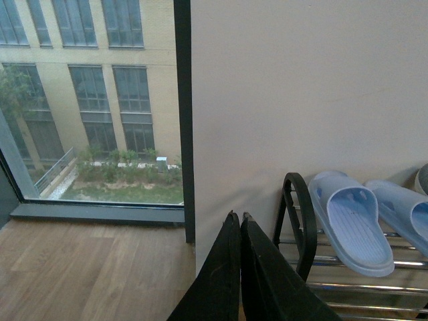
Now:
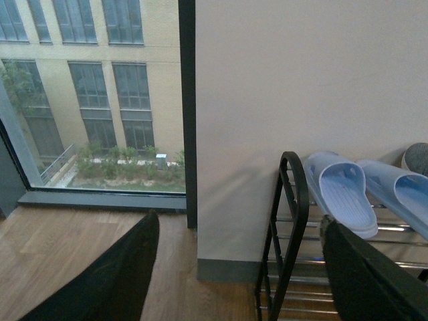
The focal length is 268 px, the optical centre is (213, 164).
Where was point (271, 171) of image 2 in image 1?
[274, 190]
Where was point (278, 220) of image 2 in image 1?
[281, 242]
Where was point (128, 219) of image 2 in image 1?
[124, 232]
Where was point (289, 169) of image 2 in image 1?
[293, 190]
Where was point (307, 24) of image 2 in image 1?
[311, 43]
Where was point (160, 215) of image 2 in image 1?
[158, 229]
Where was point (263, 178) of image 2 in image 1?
[266, 197]
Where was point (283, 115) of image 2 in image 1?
[286, 133]
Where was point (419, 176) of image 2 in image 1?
out of view
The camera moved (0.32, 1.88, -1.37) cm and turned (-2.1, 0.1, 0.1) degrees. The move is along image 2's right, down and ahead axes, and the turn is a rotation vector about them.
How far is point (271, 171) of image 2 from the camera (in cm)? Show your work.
Match in image 1: (274, 190)
Lens distortion: small
With the camera's turn undone = (274, 190) rotated by (2.1, -0.1, -0.1) degrees = (273, 180)
Disparity in y = 180 - 171 = 9 px, too small to triangulate
Depth ≈ 60.2 cm
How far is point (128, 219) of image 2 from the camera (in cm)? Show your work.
Match in image 1: (124, 232)
Lens distortion: small
With the camera's turn undone = (124, 232) rotated by (2.1, -0.1, -0.1) degrees = (124, 222)
Disparity in x = 124 - 128 = -4 px, too small to triangulate
Depth ≈ 111.5 cm
